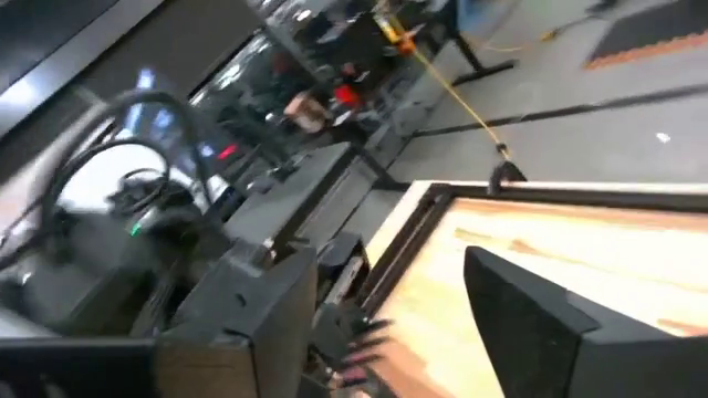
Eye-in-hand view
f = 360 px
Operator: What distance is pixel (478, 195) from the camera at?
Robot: 70.2 cm
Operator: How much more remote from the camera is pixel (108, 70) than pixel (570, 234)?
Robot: 237.5 cm
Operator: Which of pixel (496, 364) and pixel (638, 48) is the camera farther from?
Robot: pixel (638, 48)
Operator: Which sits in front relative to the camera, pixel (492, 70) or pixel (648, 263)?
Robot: pixel (648, 263)
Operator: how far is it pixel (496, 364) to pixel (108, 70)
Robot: 364.7 cm
